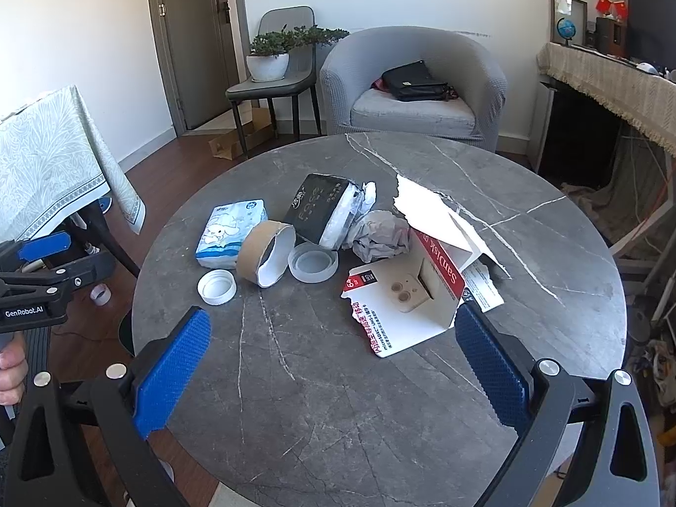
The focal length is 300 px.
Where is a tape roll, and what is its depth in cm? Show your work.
Pixel: (262, 267)
Edge pixels: (255, 283), (275, 221)
Apparent span = sqrt((275 - 255)^2 + (283 - 221)^2) = 65 px
Real span ≈ 5.0 cm
Distance from the camera = focal length * real span / apparent span = 300 * 5.0 / 65 = 23.1 cm
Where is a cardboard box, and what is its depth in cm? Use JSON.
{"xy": [226, 146], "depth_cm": 182.4}
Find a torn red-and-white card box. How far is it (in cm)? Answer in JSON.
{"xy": [405, 298], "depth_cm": 20.6}
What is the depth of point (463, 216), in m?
0.28
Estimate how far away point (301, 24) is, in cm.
141.5
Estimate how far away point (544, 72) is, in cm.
118.7
